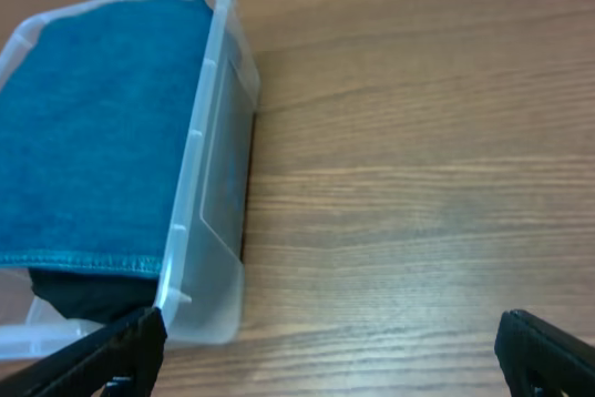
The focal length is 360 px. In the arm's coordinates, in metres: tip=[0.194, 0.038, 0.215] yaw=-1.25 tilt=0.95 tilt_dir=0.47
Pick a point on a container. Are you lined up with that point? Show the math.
Container: at (24, 329)
Spot straight below the gripper: (387, 372)
Offset right in the image ≈ -0.277 m
Offset up in the image ≈ 0.027 m
Image right, in the arm's axes = (cos(yaw), sin(yaw)) = (cos(-1.25), sin(-1.25)) = (0.315, -0.949)
Image up, in the arm's axes = (-sin(yaw), cos(yaw)) = (0.949, 0.315)
Move = offset right * image right + offset up * image up = -0.277 * (0.315, -0.949) + 0.027 * (0.949, 0.315) = (-0.062, 0.271) m
New position = tip + move = (0.194, 0.038) + (-0.062, 0.271) = (0.132, 0.309) m
Length of the move = sqrt((-0.062)^2 + 0.271^2) = 0.278 m
Lined up (within 0.02 m)? 0.278 >= 0.02, so no
